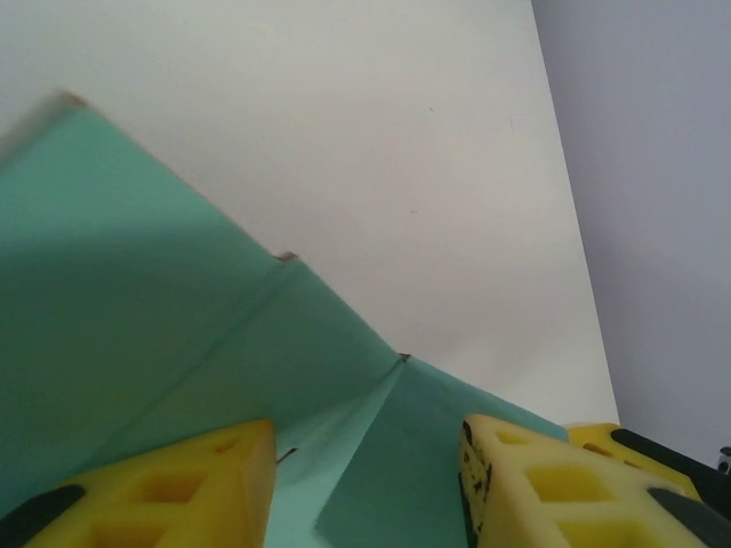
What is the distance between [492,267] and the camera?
40.0cm

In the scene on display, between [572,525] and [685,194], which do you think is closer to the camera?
[572,525]

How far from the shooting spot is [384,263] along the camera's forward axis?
0.29 m

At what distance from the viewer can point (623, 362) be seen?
0.62 metres

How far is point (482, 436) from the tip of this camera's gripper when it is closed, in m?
0.02

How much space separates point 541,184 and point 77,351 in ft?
1.74

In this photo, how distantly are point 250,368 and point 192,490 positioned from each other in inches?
0.85

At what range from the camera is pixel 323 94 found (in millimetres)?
273

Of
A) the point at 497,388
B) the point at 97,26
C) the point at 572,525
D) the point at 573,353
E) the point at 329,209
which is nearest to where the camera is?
the point at 572,525

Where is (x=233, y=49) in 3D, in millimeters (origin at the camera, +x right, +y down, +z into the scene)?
(-66, -116, 229)

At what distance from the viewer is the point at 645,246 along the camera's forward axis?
1.888ft

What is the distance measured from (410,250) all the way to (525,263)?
191mm

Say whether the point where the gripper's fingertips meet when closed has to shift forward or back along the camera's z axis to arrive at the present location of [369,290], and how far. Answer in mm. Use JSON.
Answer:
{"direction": "forward", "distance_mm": 185}

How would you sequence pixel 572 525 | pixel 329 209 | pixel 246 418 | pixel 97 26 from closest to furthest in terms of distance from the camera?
pixel 572 525, pixel 246 418, pixel 97 26, pixel 329 209

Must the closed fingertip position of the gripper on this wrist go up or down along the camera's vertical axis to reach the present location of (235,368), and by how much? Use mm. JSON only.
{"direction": "up", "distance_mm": 18}

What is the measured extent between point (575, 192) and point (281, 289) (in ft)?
2.07

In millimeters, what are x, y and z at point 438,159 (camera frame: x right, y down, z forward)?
(61, -92, 359)

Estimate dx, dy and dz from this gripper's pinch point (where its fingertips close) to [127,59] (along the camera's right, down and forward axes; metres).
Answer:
(-0.102, -0.126, 0.096)

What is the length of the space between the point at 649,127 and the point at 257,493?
0.64m

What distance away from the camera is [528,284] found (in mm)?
450

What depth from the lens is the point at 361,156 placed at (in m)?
0.29

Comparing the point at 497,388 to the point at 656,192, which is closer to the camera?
the point at 497,388

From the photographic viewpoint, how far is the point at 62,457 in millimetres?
68

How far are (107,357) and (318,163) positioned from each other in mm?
209

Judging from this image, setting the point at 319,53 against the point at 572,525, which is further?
the point at 319,53

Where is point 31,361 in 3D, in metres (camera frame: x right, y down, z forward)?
(-0.046, 0.012, 0.062)

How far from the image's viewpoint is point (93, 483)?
6.6 centimetres
